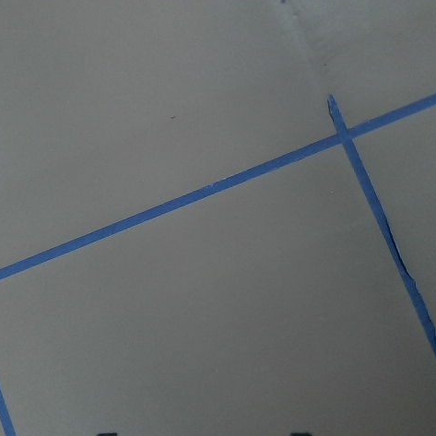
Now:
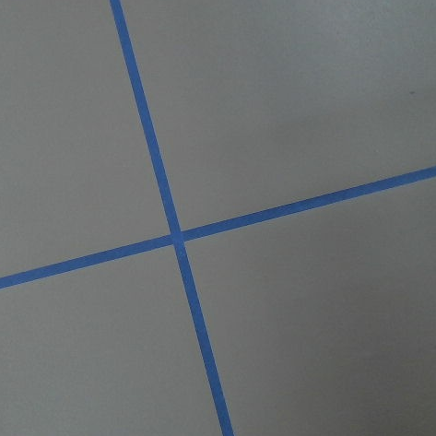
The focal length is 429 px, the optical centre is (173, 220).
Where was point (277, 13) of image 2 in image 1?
[37, 57]
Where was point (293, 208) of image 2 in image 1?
[68, 247]
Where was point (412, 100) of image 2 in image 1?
[176, 124]
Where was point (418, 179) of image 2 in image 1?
[187, 202]
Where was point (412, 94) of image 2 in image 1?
[175, 117]
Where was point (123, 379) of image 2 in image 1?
out of view
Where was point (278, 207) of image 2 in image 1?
[54, 248]
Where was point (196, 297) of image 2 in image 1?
out of view
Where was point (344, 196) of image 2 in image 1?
[115, 229]
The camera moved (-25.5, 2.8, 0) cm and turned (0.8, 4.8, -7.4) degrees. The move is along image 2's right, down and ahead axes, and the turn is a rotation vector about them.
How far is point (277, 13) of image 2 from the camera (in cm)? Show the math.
Match in image 1: (37, 57)
Lens distortion: small
Corrected for the turn = (37, 57) rotated by (-0.8, -4.8, 7.4) degrees = (20, 40)
Parallax in x = 20 - 277 = -257 px
Pixels from centre = 20 - 173 = -153 px
Depth = (focal length * move right - pixels from centre * move ahead) / parallax = (429 * (-25.5) - (-153) * 0) / (-257) = (-10939.5 - 0) / (-257) = -10939.5 / (-257) = 42.6 cm
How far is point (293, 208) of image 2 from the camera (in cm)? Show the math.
Match in image 1: (68, 247)
Lens distortion: small
Corrected for the turn = (68, 247) rotated by (-0.8, -4.8, 7.4) degrees = (26, 237)
Parallax in x = 26 - 293 = -267 px
Pixels from centre = 26 - 173 = -147 px
Depth = (focal length * move right - pixels from centre * move ahead) / parallax = (429 * (-25.5) - (-147) * 0) / (-267) = (-10939.5 - 0) / (-267) = -10939.5 / (-267) = 41.0 cm
